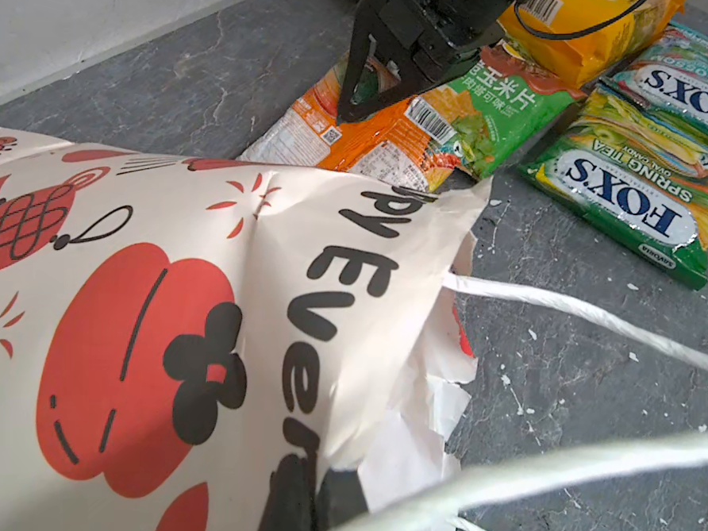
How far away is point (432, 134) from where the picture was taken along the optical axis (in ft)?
1.345

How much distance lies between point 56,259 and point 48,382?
37 mm

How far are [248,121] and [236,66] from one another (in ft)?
0.237

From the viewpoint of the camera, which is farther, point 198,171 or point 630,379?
point 630,379

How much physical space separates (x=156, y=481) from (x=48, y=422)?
35mm

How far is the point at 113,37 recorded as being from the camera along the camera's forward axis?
0.486 meters

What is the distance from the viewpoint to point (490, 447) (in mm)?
324

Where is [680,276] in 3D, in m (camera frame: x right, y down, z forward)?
(0.221, 0.004, 0.385)

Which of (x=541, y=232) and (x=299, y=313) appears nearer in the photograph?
(x=299, y=313)

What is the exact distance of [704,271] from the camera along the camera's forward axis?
377mm

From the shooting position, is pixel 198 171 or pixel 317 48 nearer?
pixel 198 171

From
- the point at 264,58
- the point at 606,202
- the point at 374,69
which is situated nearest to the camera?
the point at 374,69

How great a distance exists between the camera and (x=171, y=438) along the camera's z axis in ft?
0.420

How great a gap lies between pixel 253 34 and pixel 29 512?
0.462 metres

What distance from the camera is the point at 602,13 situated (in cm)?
45.4

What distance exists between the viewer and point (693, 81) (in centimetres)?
46.0

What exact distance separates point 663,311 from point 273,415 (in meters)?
0.348

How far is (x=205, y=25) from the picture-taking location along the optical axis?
1.660 feet

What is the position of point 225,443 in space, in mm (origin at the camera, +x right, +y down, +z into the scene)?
(-29, 36, 123)

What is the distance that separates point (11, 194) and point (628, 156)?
0.399 meters

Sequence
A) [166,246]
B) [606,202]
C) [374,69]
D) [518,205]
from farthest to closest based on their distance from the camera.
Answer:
[518,205] → [606,202] → [374,69] → [166,246]

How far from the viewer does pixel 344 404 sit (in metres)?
0.100

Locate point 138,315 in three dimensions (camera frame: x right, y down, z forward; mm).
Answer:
(-57, 12, 140)
